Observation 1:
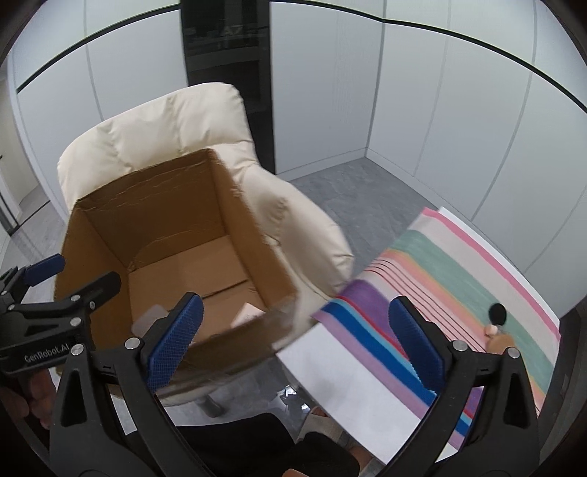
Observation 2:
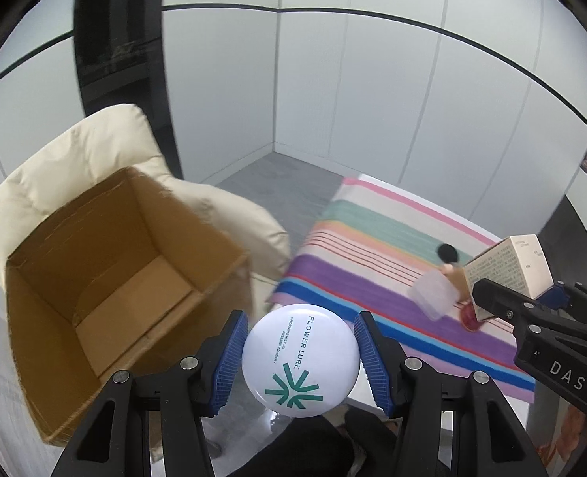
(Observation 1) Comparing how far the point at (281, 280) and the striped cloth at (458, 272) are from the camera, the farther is the striped cloth at (458, 272).
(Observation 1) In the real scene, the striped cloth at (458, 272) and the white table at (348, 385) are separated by 323 millimetres, point to point.
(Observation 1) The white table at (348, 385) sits 259 millimetres from the camera.
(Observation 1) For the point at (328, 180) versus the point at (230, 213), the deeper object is the point at (328, 180).
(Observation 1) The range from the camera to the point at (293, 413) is 548 millimetres.
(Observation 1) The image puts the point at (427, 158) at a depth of 1122 millimetres.
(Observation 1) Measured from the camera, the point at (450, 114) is 857 millimetres away.
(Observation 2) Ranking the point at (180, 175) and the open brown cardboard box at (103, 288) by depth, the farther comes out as the point at (180, 175).
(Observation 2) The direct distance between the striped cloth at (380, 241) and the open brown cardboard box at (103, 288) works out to 570 millimetres.
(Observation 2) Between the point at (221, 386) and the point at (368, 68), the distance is 1354 millimetres.
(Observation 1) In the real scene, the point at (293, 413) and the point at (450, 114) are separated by 1485 millimetres, point to point.
